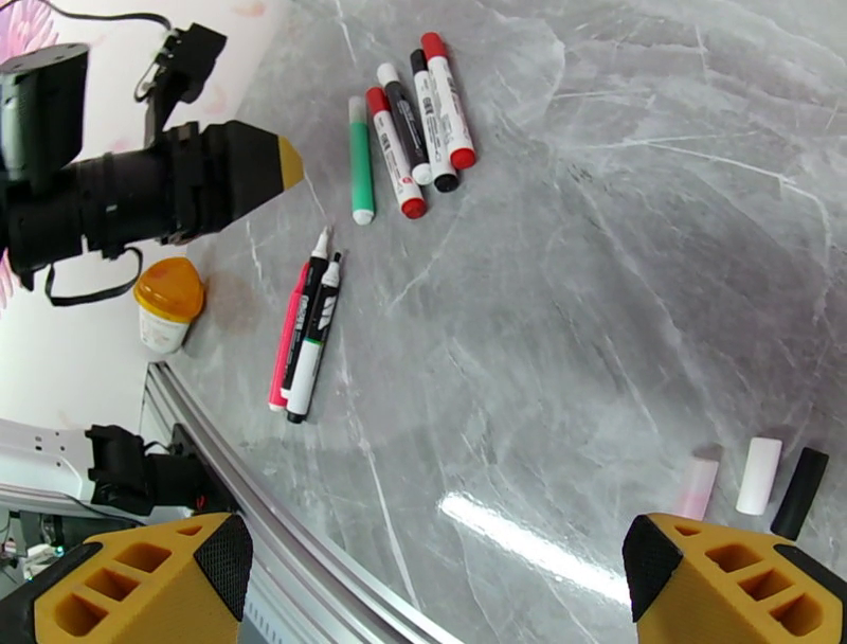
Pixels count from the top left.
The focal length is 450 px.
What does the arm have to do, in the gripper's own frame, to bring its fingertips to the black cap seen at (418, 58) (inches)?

left: 0.6, up: 5.1, forward: 12.3

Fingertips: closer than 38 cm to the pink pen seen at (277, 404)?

yes

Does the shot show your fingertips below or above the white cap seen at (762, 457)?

below

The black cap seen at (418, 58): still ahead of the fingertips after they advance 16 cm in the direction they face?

yes

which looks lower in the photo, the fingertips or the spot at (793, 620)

the spot at (793, 620)

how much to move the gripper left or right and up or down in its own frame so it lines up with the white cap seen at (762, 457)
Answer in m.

right: 0.130, down: 0.025

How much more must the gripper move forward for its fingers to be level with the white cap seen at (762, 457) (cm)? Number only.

3.9

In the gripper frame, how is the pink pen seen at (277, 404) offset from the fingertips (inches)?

left: 5.1, down: 5.0, forward: 8.5

